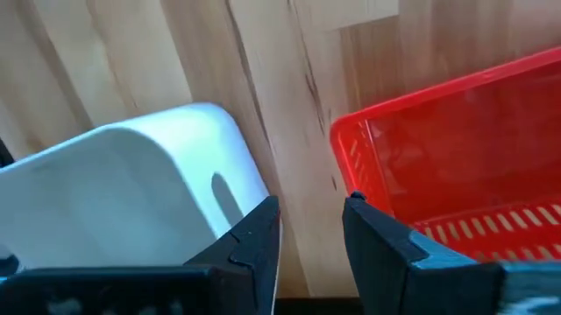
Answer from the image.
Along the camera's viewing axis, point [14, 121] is 8.8 in out.
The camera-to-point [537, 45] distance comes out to 5.6 in.
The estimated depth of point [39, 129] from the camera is 8.8 in.
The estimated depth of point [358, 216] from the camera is 3.4 in.
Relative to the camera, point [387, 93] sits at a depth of 6.5 in.
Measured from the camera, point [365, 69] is 6.4 in away.
